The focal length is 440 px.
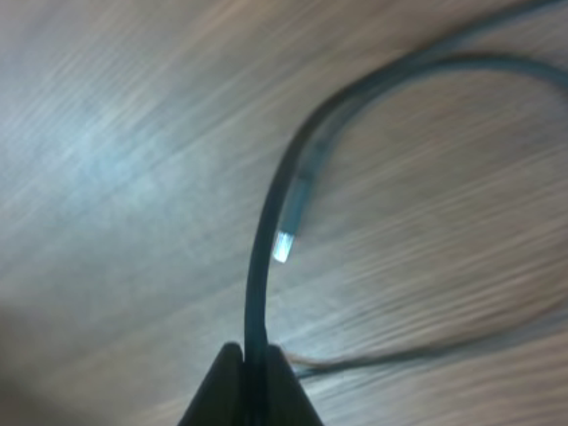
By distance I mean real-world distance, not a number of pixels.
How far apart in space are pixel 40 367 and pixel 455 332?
24.0 cm

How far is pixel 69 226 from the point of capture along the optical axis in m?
0.213

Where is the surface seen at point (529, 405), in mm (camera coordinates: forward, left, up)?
(198, -107, -84)

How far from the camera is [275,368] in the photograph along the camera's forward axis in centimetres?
7.9

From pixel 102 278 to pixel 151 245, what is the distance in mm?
39

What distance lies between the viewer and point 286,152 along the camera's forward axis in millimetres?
174

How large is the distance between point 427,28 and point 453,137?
0.039 m

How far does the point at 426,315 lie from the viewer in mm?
191

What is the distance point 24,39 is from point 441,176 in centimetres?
18.1

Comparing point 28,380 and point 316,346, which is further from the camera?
point 28,380

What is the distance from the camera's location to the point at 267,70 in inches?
6.42

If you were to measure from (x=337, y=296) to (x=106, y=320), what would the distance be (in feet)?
0.420

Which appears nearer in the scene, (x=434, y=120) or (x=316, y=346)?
(x=434, y=120)

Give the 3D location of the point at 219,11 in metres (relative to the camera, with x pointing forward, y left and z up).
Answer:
(0.158, 0.024, 0.074)

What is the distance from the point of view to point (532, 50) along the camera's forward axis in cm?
14.4

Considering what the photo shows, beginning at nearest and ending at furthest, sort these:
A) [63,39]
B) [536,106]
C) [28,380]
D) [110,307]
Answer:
1. [536,106]
2. [63,39]
3. [110,307]
4. [28,380]

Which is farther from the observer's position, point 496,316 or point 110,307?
point 110,307

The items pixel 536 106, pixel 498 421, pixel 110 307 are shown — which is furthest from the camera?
pixel 110 307

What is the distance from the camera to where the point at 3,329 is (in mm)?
256

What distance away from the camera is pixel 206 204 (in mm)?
192

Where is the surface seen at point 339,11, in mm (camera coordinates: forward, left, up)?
(150, -19, 70)

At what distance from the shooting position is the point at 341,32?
0.501 ft

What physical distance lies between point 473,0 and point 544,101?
0.041 metres
